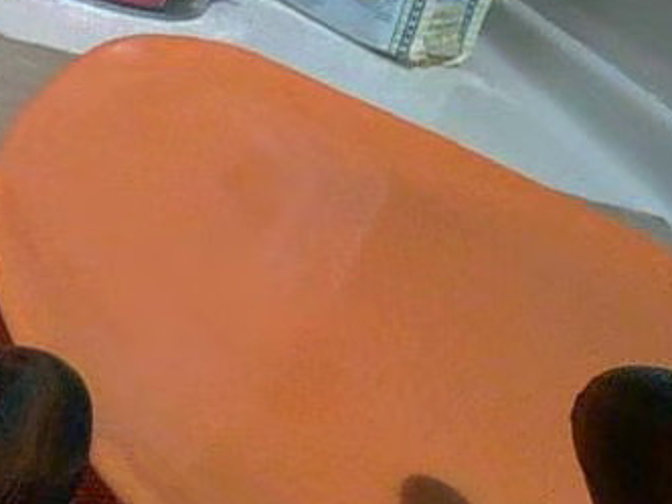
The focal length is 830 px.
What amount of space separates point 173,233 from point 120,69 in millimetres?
61

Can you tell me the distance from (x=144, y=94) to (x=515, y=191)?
127 mm

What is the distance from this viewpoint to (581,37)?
467mm

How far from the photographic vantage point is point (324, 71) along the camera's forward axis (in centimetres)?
36.1

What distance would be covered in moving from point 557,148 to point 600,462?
0.319 m

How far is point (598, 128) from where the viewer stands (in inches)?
16.75

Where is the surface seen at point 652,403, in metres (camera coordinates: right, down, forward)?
(0.035, 0.017, 0.091)

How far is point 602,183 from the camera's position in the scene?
374 mm

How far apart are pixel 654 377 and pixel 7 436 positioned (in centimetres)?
7.0

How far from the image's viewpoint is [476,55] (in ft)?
1.637

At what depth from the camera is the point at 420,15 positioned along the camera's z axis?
0.407 metres

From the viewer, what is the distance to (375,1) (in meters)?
0.408

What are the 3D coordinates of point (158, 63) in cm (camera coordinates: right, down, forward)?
(-4.8, -5.1, 22.4)

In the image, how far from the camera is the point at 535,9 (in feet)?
1.661

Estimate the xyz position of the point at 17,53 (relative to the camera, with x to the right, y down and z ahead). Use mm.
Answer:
(-94, -59, 240)

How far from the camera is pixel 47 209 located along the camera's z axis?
15.2 cm

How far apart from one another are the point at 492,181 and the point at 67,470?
0.208m
